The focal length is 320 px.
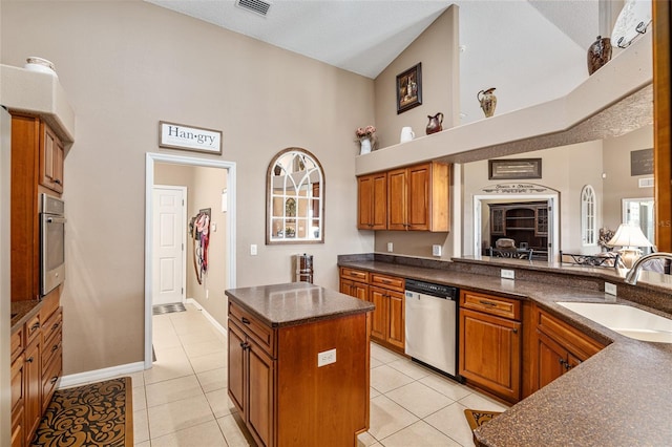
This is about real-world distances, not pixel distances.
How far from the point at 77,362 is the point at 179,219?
316cm

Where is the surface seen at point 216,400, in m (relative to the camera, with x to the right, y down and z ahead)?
(-0.99, 1.47, 2.66)

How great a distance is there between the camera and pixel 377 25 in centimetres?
375

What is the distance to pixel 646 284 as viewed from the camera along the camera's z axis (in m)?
2.03

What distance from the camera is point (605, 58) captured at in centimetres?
208

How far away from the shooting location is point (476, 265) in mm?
3381

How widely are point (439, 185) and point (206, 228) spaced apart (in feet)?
11.7

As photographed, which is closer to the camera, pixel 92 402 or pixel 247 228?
pixel 92 402

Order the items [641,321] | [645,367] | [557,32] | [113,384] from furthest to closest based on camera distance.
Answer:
[557,32] → [113,384] → [641,321] → [645,367]

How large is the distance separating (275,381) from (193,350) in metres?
2.47

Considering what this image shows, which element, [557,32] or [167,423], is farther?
[557,32]

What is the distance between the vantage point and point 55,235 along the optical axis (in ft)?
8.20

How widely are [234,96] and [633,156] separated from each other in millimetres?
7118

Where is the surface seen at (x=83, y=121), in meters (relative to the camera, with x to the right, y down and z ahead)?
(-2.33, -0.95, 2.96)

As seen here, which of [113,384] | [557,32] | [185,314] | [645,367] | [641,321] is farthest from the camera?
[185,314]

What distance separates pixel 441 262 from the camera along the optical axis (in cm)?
374

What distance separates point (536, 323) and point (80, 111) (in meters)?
4.25

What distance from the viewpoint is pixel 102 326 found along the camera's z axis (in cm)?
304

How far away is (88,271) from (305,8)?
11.2 ft

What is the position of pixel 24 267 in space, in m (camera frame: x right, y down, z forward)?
(-2.10, 0.29, 2.16)

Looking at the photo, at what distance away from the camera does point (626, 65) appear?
1.78 meters

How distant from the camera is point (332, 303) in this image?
2.08 metres

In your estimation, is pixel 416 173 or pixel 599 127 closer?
pixel 599 127
